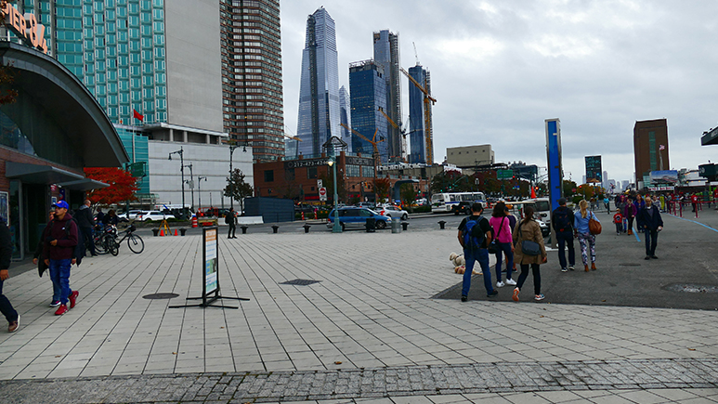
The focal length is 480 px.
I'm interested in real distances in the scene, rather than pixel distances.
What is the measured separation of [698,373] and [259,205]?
4623cm

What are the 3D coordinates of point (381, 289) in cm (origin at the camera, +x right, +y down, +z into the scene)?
(47, 183, 998)

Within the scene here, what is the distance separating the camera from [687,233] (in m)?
19.6

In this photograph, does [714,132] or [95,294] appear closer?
[95,294]

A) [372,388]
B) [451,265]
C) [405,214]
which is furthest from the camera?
[405,214]

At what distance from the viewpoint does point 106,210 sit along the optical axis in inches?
2951

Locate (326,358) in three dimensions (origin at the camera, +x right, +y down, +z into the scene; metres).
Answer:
(-0.37, 1.77, 5.40)

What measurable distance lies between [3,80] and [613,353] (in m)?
10.7

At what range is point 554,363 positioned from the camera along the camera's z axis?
16.6 ft

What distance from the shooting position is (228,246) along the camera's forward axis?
2175cm

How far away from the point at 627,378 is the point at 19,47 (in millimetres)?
17809

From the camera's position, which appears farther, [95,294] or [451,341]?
[95,294]

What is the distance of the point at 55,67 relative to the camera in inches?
682

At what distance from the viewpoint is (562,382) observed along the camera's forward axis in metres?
4.53

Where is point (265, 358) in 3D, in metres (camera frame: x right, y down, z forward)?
(-1.07, 1.78, 5.41)

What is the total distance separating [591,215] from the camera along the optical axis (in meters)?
11.7

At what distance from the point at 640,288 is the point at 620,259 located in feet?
15.0

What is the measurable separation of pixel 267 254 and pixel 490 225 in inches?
424

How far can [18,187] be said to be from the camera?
1628cm

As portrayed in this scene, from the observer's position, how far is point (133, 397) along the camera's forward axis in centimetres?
434

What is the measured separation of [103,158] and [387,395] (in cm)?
2760

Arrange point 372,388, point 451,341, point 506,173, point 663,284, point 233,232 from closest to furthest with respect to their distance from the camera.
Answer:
point 372,388, point 451,341, point 663,284, point 233,232, point 506,173

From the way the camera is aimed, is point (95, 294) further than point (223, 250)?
No
